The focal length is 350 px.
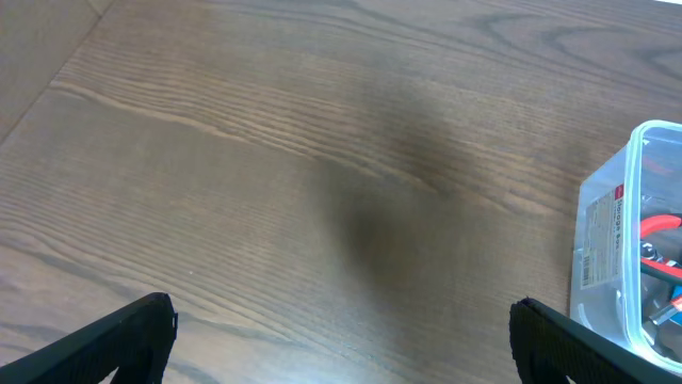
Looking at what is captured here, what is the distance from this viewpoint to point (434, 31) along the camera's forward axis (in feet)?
1.491

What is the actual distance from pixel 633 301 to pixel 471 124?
23.0 centimetres

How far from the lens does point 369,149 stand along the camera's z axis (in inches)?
15.32

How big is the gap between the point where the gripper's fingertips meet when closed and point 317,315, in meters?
0.243

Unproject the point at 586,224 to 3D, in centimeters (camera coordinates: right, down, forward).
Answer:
(22.3, 2.9, 31.4)

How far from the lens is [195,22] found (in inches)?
18.99

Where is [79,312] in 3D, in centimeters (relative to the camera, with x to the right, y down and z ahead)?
(-25.8, 11.6, 33.4)

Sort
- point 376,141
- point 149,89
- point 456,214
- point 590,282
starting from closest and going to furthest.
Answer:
point 590,282
point 456,214
point 376,141
point 149,89

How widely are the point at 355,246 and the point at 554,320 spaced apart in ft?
0.894

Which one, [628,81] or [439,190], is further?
[628,81]

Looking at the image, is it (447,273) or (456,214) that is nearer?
(447,273)

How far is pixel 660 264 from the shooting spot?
29.1 centimetres

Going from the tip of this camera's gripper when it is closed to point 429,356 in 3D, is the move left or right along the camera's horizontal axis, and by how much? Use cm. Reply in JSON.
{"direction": "right", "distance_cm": 7.8}

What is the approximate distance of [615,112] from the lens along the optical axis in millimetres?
394

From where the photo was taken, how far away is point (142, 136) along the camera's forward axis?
1.348 feet

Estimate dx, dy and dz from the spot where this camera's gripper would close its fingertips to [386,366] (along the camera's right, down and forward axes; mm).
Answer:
(39, 119, 208)

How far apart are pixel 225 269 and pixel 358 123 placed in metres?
0.216

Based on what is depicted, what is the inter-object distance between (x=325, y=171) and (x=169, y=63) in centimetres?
26.7

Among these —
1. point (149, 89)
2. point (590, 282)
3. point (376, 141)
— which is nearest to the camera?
point (590, 282)

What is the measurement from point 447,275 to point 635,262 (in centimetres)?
14.3

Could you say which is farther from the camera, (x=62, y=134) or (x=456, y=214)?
(x=62, y=134)

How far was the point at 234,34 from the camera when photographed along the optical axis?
0.470 meters

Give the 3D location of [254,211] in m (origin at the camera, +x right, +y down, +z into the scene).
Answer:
(-0.094, 0.020, 0.366)

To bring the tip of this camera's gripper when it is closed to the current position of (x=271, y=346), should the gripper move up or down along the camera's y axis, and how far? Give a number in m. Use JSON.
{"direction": "down", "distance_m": 0.106}

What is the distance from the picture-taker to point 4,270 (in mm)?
354

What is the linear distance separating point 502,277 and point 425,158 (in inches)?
5.66

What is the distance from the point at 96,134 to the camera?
0.415 metres
